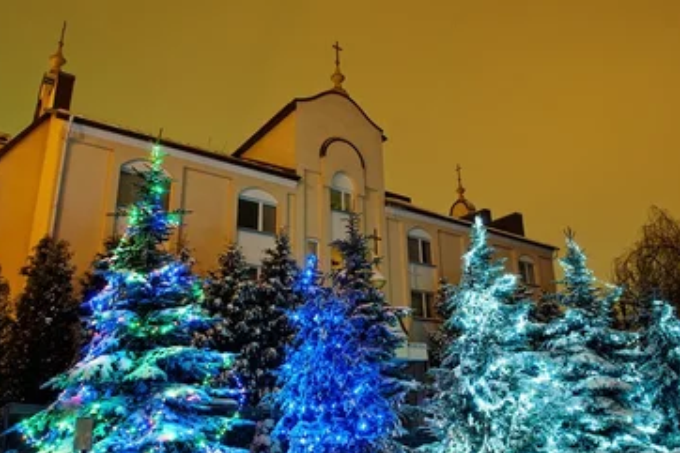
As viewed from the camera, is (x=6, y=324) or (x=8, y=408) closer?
(x=8, y=408)

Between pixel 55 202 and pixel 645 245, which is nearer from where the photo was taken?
pixel 55 202

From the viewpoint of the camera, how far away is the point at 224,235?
22.3 meters

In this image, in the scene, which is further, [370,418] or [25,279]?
[25,279]

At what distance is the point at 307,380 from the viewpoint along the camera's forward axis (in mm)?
12926

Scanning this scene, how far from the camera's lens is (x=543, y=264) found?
34742mm

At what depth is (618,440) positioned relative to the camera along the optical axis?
1580 centimetres

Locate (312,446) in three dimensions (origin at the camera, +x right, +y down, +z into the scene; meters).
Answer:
(-0.56, 4.63, 12.29)

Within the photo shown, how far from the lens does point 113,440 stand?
1074 centimetres

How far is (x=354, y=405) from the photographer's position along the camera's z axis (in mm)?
12744

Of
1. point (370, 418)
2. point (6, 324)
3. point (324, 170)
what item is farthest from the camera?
point (324, 170)

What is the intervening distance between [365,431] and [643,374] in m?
11.1

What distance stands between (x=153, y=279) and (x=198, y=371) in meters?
2.13

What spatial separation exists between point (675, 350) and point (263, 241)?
15105mm

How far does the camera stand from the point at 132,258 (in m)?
12.6

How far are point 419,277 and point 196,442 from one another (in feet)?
59.8

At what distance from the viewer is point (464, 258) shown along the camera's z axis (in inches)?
640

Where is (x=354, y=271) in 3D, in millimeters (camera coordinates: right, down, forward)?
(428, 1346, 17243)

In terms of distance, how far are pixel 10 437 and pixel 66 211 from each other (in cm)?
875

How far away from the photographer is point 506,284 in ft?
50.3

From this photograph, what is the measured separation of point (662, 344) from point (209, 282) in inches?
577

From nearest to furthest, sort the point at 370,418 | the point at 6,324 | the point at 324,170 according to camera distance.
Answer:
the point at 370,418
the point at 6,324
the point at 324,170

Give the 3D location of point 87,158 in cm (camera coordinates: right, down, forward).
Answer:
(-854, -227, 2043)
